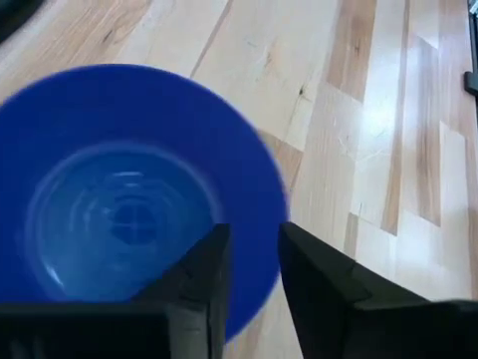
<question>Is the blue bowl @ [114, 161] less than 3 centimeters away from the gripper tips or not? True or false?</question>
<answer>false</answer>
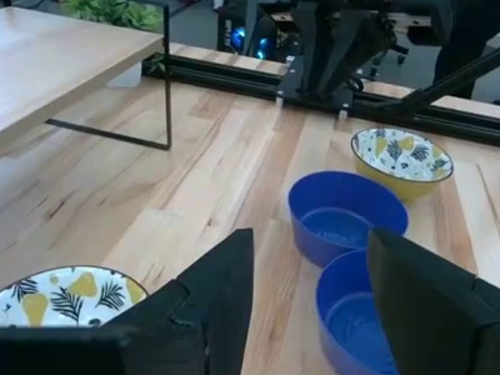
<question>Is the blue bowl @ [348, 279] less than 40 centimeters away from the gripper tips or not? True or false?</question>
<answer>true</answer>
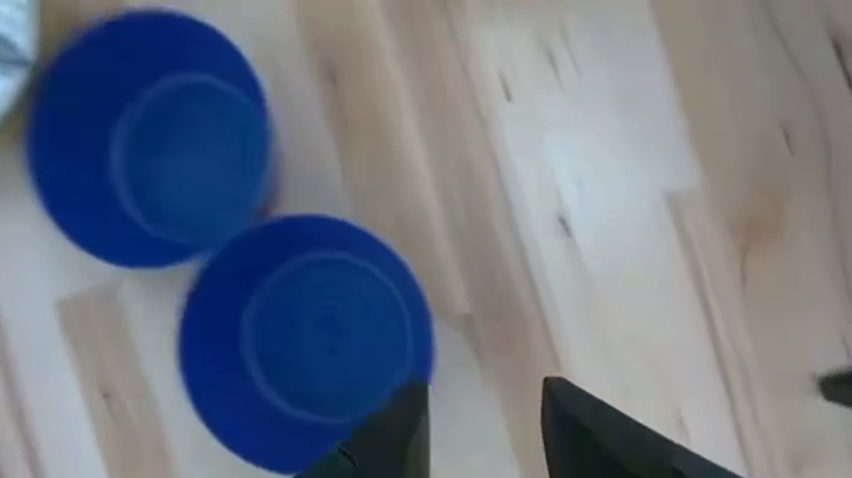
<question>Is the blue bowl @ [149, 132] less than 50 centimeters away from the gripper tips or not? True or false?</question>
<answer>true</answer>
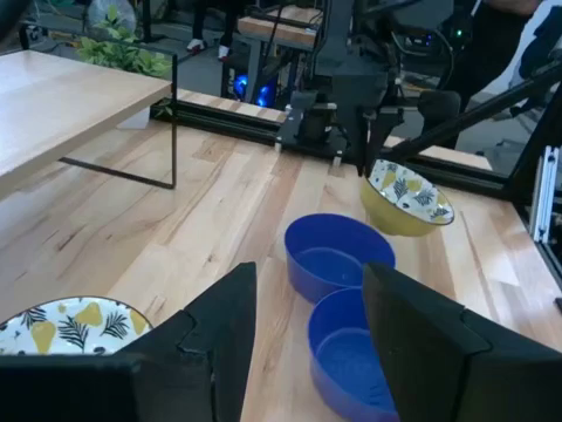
<question>Is the patterned cream-white ceramic bowl @ [74, 326] less than 60 centimeters away from the gripper tips or not? True or false?</question>
<answer>true</answer>
